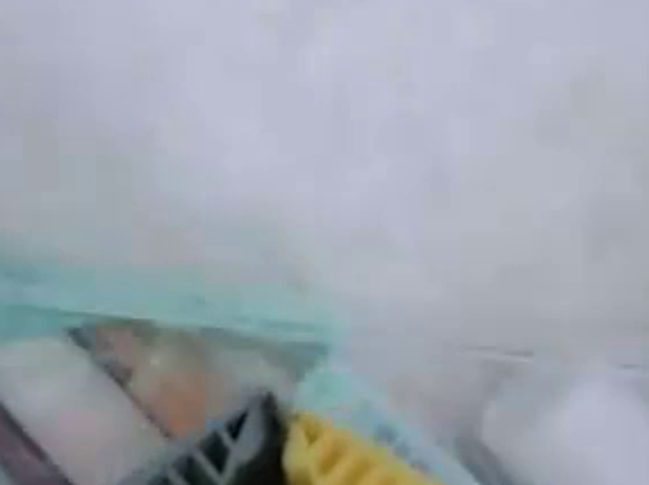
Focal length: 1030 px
Query: Distance from the point at (103, 3) to the point at (333, 406), in cm? Return JSON.
Result: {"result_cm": 6.8}
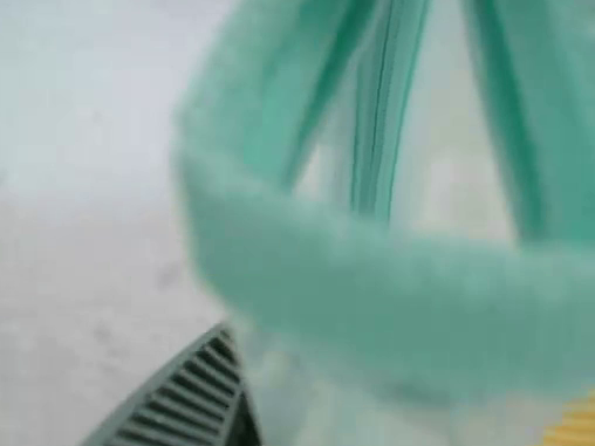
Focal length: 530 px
Query: Distance from the point at (95, 119) to the point at (65, 247), in cm? Return JSON.
Result: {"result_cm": 9.8}
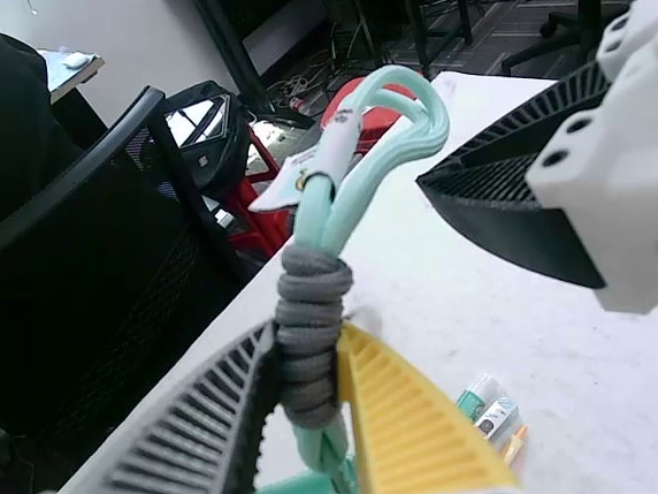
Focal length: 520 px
Query: Distance from the point at (530, 55) to the point at (52, 260), in cm? Return JSON.
Result: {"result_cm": 198.2}
